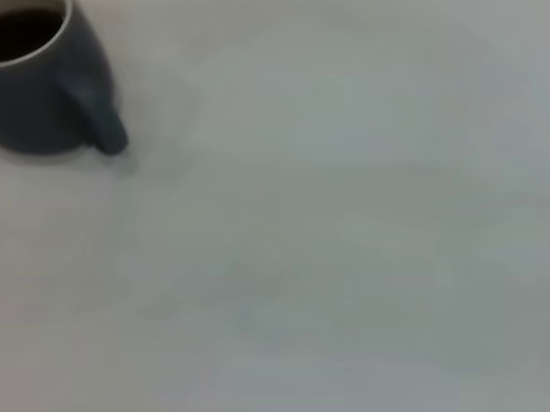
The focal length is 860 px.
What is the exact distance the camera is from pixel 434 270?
54.1 centimetres

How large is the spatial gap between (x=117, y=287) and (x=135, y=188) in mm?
74

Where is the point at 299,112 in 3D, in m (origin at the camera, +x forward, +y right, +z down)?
(0.610, 0.017, -0.065)

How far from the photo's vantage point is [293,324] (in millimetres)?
526

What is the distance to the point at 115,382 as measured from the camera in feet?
1.68

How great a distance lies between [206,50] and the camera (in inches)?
25.31

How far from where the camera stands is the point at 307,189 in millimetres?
577

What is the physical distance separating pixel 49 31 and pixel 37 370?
0.739ft

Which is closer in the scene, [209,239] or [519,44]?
[209,239]

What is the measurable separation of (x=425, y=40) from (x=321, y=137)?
0.12 m

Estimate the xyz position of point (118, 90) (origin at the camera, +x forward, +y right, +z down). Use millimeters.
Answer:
(626, -109, -81)

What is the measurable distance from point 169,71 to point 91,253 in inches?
6.01

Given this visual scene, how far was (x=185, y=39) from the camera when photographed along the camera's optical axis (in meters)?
0.65

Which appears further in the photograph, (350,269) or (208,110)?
(208,110)

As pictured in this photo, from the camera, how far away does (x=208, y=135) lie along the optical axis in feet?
1.98

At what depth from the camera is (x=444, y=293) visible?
20.95 inches

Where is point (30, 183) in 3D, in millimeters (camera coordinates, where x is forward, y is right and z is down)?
(588, -160, -14)

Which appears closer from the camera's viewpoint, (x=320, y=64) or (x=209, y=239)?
(x=209, y=239)

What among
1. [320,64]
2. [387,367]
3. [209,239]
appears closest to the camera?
[387,367]

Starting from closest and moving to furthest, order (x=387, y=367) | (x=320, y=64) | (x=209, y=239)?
(x=387, y=367)
(x=209, y=239)
(x=320, y=64)

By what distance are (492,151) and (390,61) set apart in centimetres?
10.4

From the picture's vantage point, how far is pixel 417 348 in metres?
0.51

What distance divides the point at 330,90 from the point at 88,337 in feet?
0.79
